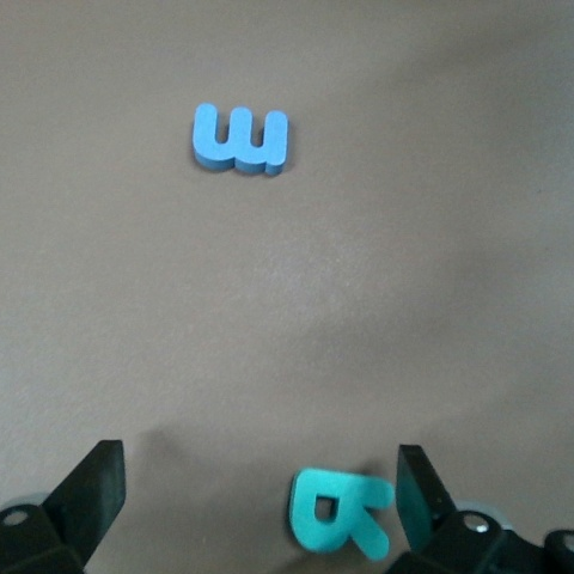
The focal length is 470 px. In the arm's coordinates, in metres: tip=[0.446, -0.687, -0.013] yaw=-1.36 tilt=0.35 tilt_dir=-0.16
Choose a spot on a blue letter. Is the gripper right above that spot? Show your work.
Blue letter: at (267, 158)
Where the gripper would land: (261, 467)
Error right in the image ≈ 0.002 m
Error up in the image ≈ 0.114 m
Image right, in the arm's axes = (cos(yaw), sin(yaw)) = (cos(-1.36), sin(-1.36)) = (0.209, -0.978)
Image up, in the arm's axes = (-sin(yaw), cos(yaw)) = (0.978, 0.209)
Move = error right × image right + error up × image up = 0.002 × (0.209, -0.978) + 0.114 × (0.978, 0.209) = (0.112, 0.022) m
Goal = tip + move = (0.446, -0.687) + (0.112, 0.022) = (0.558, -0.665) m
Length of the move = √(0.112² + 0.022²) = 0.114 m
Lined up (within 0.02 m)? 0.114 ≥ 0.02, so no
